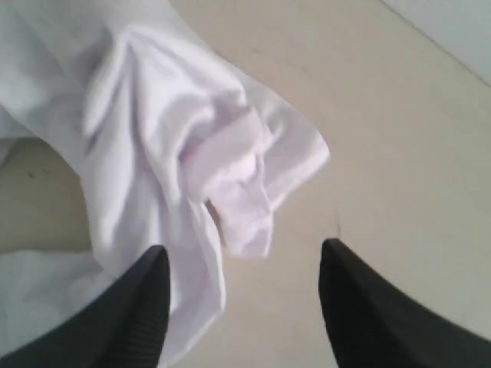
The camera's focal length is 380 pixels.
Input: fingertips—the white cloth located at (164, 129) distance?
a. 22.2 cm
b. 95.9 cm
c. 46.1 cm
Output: a. 22.2 cm
